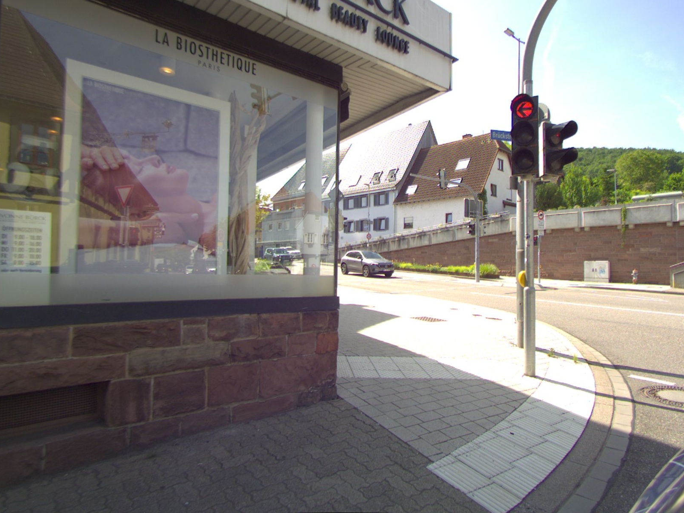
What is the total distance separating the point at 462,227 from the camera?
35285 mm

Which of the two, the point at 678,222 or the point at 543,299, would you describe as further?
the point at 678,222

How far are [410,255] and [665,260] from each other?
64.4 feet

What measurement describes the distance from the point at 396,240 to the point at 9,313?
128 ft

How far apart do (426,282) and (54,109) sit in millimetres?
20090

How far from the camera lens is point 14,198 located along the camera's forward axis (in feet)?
10.0

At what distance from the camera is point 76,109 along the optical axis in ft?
10.8

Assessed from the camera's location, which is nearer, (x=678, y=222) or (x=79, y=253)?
(x=79, y=253)

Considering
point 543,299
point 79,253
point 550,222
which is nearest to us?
point 79,253

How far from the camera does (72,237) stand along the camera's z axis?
3.27 meters

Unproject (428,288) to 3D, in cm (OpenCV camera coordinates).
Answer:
(387, 136, 1877)

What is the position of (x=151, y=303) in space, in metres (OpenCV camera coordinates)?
(-1.39, 0.33, 3.10)

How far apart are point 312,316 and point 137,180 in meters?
5.79

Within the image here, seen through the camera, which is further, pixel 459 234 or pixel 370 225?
pixel 370 225

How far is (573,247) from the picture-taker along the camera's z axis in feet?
93.9

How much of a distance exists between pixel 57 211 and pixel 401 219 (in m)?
44.3

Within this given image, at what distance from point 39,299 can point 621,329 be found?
385 inches

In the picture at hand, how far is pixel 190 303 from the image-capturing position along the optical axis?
10.6 ft

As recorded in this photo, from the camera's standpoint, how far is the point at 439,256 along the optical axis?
122ft

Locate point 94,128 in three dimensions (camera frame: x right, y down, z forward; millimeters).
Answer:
(-1965, -977, 3363)

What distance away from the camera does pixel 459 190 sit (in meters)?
40.8

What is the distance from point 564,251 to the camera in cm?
2907

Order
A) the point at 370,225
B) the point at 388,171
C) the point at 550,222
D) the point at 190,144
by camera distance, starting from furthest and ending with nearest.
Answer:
the point at 388,171 → the point at 370,225 → the point at 550,222 → the point at 190,144
